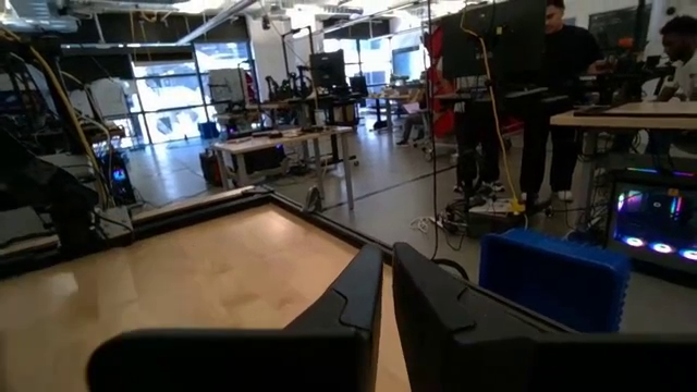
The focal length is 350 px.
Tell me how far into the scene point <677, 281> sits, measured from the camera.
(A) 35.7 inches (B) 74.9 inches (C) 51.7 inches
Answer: B
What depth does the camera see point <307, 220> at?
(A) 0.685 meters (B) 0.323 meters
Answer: A
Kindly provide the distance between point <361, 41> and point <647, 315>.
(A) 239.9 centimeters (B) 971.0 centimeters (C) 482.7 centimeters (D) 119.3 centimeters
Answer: C
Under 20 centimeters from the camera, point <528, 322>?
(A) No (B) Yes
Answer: A
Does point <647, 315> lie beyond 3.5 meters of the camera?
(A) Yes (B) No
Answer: B
